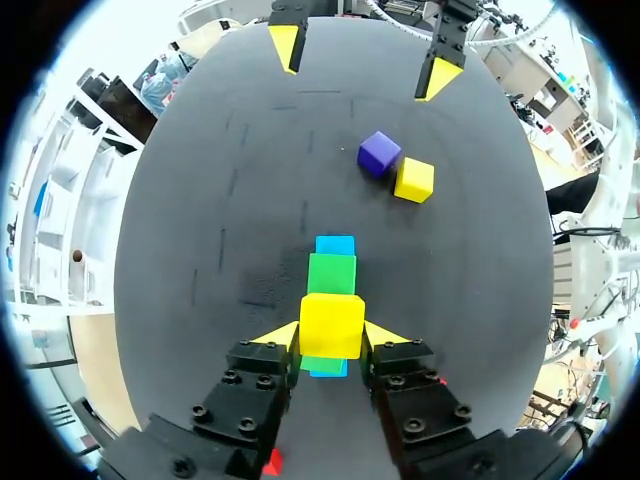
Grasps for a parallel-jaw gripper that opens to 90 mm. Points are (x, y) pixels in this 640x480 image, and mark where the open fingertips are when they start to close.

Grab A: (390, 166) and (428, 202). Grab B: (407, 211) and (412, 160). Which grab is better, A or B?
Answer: B

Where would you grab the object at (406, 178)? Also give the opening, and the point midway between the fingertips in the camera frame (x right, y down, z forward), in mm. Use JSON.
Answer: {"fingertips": [[405, 216], [414, 156]], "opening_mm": 73, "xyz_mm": [82, -61, 197]}

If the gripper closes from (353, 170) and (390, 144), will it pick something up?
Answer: Yes

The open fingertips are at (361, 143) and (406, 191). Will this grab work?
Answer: No

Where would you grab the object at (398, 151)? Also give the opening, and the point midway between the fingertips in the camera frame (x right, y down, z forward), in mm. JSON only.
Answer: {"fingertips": [[346, 178], [407, 150]], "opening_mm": 79, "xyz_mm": [51, -84, 201]}

